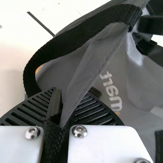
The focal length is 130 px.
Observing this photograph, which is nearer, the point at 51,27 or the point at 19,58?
the point at 19,58

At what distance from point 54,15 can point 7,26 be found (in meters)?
0.265

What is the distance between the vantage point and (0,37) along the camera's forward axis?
0.470 metres

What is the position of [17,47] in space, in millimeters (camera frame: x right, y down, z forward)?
(-246, -131, 490)

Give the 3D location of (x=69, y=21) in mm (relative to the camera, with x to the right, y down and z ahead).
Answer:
(-68, -327, 717)

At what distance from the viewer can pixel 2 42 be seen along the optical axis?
1.532 feet

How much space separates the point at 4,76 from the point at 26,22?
282 mm

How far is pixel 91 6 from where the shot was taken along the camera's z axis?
2.481 ft

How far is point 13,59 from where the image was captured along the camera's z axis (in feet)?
1.513

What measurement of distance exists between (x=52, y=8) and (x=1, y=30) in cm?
32.4

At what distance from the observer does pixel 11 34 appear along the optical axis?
1.648 feet

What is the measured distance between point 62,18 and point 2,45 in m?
0.362

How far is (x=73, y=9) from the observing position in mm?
795

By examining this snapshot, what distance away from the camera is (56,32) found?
63.2cm

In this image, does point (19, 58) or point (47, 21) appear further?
point (47, 21)

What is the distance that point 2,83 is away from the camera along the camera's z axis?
40.9 centimetres
